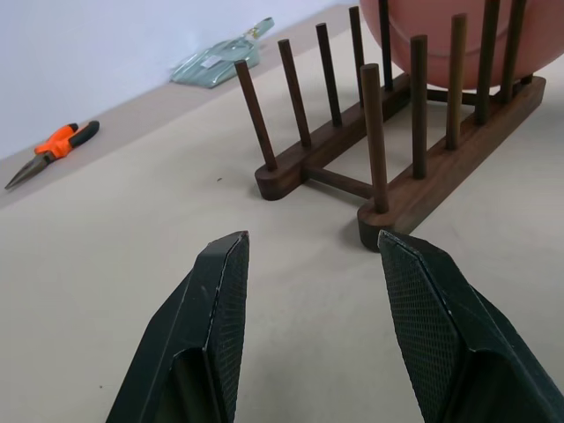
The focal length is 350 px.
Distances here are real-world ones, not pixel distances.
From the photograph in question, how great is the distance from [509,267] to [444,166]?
72 mm

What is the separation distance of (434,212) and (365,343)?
0.316 ft

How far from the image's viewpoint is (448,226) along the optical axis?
19.5cm

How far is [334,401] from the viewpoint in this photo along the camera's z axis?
0.133 metres

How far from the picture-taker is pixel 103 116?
21.65 inches

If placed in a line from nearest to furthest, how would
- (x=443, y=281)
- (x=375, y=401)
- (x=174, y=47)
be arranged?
(x=443, y=281), (x=375, y=401), (x=174, y=47)

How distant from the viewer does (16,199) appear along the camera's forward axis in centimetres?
37.6

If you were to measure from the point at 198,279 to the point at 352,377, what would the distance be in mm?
95

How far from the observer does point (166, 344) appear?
62 millimetres

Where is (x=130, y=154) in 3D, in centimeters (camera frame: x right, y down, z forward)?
(-17.2, -6.8, 39.6)

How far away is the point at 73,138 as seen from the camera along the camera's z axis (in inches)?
18.20

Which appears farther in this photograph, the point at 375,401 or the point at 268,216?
the point at 268,216

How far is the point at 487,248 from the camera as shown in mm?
175

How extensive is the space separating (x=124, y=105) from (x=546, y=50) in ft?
1.848

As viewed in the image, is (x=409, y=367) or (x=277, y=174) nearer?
(x=409, y=367)

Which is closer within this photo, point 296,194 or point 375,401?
point 375,401

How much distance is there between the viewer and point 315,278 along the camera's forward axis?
186mm

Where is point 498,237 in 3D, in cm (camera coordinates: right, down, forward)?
(11.2, 1.2, 17.9)

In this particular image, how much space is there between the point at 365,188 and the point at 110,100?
0.518 m

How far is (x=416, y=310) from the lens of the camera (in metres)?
0.078

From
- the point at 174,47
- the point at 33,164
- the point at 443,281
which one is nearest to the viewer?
the point at 443,281

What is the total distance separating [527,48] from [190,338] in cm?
28.4

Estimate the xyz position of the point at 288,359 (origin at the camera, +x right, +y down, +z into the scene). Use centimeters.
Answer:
(0.3, 6.4, 15.2)
